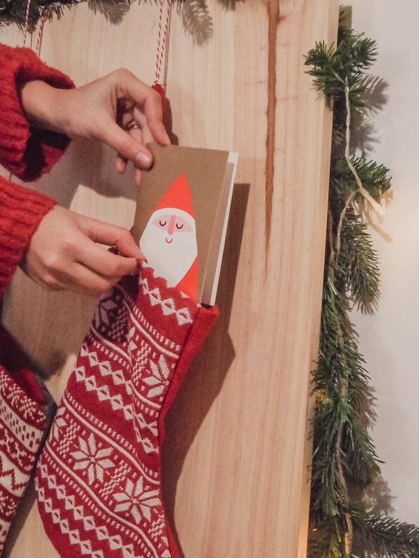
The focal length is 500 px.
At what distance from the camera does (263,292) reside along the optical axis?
2.20 feet

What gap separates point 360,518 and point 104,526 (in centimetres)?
34

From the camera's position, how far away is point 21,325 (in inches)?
32.3

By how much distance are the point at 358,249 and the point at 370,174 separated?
0.10m

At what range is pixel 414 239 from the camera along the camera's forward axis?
687 millimetres

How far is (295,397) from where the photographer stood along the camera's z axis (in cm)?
64

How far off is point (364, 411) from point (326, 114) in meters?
0.41

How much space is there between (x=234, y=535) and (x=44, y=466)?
0.28 metres

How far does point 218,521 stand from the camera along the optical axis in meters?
0.67

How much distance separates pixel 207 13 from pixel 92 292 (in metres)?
0.44

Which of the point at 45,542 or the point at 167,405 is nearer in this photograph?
the point at 167,405

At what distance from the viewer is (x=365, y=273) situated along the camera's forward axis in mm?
679

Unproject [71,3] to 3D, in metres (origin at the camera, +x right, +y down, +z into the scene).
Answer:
(-0.22, -0.44, 0.81)

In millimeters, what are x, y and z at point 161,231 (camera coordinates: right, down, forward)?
(-61, -59, 629)

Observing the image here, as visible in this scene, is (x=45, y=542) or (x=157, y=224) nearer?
(x=157, y=224)

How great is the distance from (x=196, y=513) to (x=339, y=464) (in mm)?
208

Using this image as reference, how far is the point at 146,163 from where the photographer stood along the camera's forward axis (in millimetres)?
655

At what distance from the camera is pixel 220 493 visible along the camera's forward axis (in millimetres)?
670

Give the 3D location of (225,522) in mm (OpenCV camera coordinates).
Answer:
(22, 330, 662)

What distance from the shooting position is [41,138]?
0.75 m
